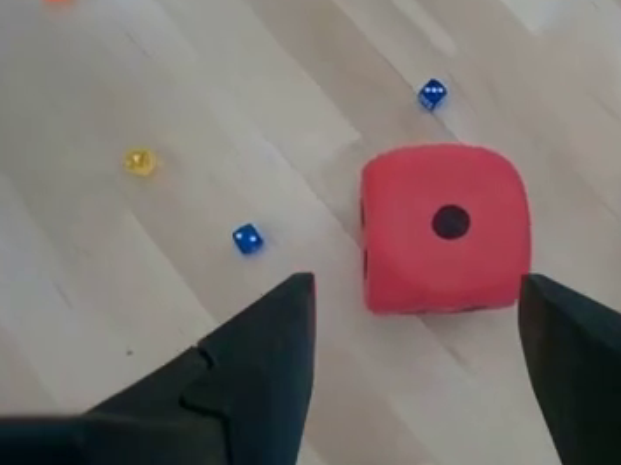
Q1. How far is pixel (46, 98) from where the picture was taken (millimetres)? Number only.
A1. 373

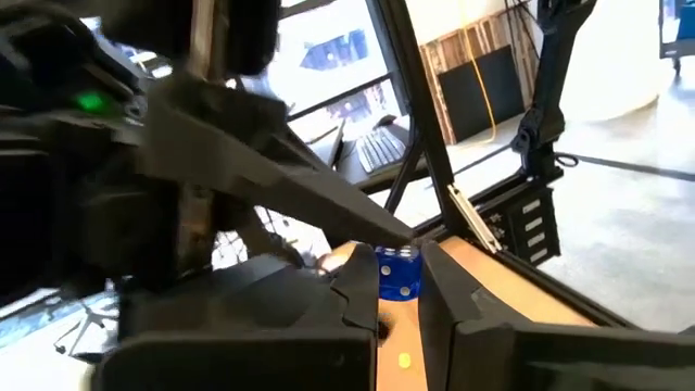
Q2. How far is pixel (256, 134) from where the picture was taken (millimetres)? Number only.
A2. 127

